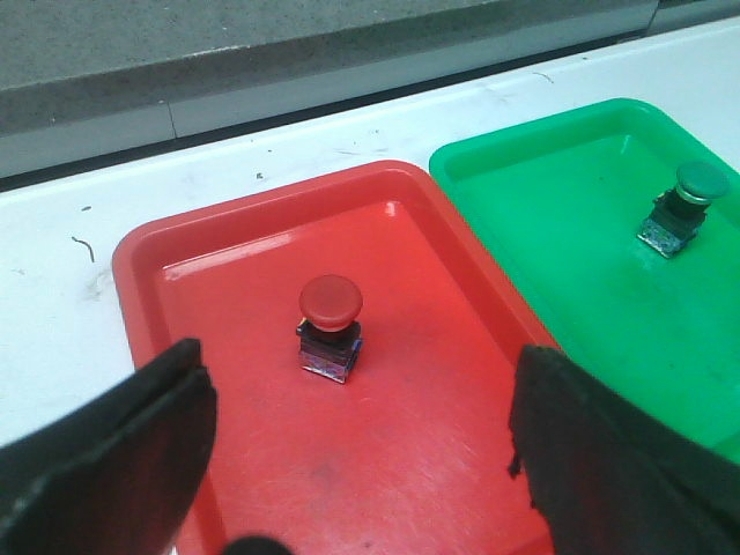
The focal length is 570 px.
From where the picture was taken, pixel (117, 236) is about 463 millimetres away.
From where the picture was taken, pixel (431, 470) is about 353 millimetres away.
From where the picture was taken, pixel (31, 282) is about 430 millimetres away.
